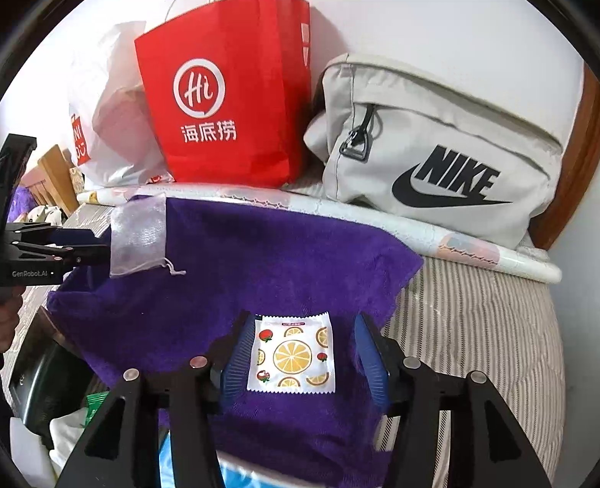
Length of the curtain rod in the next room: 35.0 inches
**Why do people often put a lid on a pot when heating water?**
A lid keeps heat in, so the water boils faster.

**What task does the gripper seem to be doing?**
Picking up a small packet

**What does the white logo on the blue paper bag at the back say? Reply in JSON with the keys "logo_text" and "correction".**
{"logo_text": "Hi", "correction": "The bag with the white logo is red, not blue."}

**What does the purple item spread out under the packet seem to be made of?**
Soft, fuzzy fabric

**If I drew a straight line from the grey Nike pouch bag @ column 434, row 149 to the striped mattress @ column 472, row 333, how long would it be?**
roughly 0.183 metres

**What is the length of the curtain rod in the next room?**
35.0 inches

